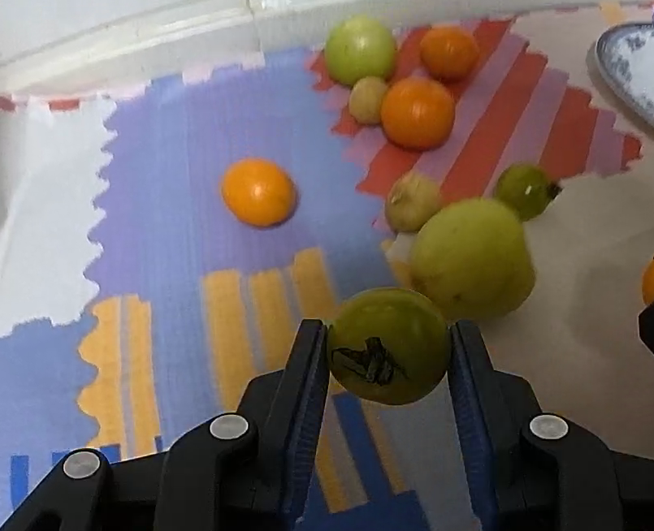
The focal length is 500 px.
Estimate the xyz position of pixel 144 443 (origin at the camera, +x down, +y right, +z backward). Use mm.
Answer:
(71, -73, -180)

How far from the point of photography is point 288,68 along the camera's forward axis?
0.336 meters

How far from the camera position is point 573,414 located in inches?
6.56

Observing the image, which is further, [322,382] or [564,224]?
[564,224]

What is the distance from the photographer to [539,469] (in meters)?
0.072

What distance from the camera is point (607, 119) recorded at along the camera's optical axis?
274 millimetres

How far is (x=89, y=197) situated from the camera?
27.8 centimetres

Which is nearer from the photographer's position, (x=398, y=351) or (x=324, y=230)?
(x=398, y=351)

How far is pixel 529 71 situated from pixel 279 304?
9.74 inches

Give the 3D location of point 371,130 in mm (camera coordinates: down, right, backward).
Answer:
(-80, 26, -287)

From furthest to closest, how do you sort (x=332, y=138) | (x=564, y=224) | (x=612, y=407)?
(x=332, y=138) > (x=564, y=224) > (x=612, y=407)

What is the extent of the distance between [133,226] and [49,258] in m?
0.055

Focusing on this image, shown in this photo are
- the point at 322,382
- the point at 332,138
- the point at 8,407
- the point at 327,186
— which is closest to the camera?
the point at 322,382

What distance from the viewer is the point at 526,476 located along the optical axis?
71mm

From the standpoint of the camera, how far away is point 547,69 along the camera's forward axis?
318 mm

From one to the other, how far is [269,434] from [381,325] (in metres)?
0.038

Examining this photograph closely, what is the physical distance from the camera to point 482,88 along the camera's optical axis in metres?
0.307

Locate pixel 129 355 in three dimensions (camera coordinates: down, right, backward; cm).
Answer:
(4.1, -8.8, -20.7)

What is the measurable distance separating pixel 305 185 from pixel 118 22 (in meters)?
0.200

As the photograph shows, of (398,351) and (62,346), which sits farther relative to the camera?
(62,346)

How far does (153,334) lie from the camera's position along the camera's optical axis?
0.213m

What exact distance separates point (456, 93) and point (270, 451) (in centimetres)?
28.2

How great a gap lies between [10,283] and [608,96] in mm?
399
